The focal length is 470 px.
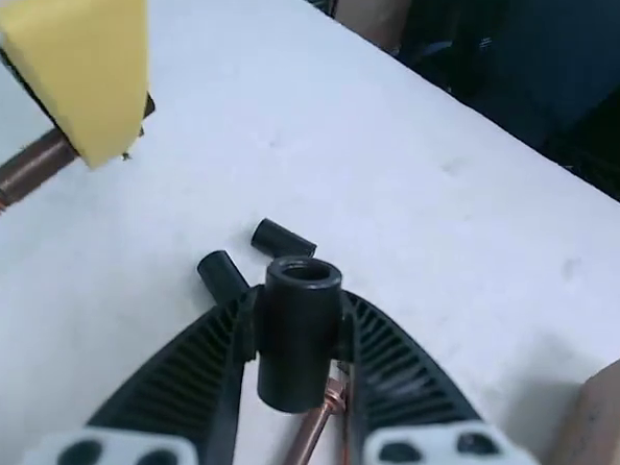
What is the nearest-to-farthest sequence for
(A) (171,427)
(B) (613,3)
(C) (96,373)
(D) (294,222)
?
(A) (171,427) → (C) (96,373) → (D) (294,222) → (B) (613,3)

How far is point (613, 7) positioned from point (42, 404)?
2.057 feet

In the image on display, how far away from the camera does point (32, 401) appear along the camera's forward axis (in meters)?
0.197

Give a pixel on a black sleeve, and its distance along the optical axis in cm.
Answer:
(296,304), 11.7 cm

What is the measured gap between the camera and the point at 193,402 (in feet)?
0.289

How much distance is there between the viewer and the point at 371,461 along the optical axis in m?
0.074

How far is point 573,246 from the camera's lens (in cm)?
35.0

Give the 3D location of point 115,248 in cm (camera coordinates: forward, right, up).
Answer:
(25.3, -10.3, -0.9)

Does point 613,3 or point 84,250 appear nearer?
point 84,250

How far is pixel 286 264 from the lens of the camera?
0.129 meters

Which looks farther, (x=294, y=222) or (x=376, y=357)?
(x=294, y=222)

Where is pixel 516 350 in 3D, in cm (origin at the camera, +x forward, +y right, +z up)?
(27.4, 12.0, -6.9)

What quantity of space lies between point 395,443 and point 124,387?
0.170 ft

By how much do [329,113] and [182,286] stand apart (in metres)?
0.204

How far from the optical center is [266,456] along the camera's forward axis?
20.4 centimetres

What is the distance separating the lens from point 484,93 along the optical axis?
0.662 meters

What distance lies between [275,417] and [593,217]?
31.2 cm

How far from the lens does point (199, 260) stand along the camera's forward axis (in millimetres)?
261
